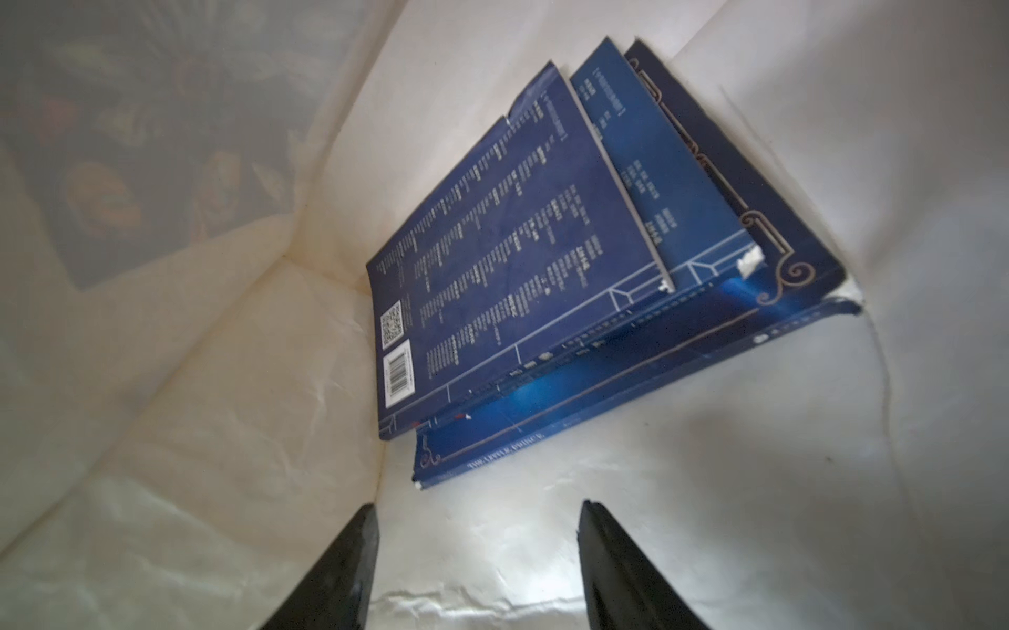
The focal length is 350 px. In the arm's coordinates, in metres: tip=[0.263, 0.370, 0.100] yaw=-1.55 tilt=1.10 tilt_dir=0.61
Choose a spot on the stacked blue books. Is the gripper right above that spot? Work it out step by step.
Stacked blue books: pixel (519, 261)
Where the gripper would land: (631, 502)
Gap right in the image ≈ -0.026 m
Gap up in the image ≈ 0.103 m
Image right, in the arm's axes = (cos(yaw), sin(yaw)) = (cos(-1.55), sin(-1.55)) = (0.021, -1.000)
Image up, in the arm's axes = (-sin(yaw), cos(yaw)) = (1.000, 0.021)
Move = gap right × image right + gap up × image up = -0.026 × (0.021, -1.000) + 0.103 × (1.000, 0.021) = (0.102, 0.028) m
Target = tip + move = (0.263, 0.370) + (0.102, 0.028) = (0.365, 0.398) m
Distance to move = √(0.102² + 0.028²) = 0.106 m
Lined up (within 0.02 m)? 0.106 ≥ 0.02, so no
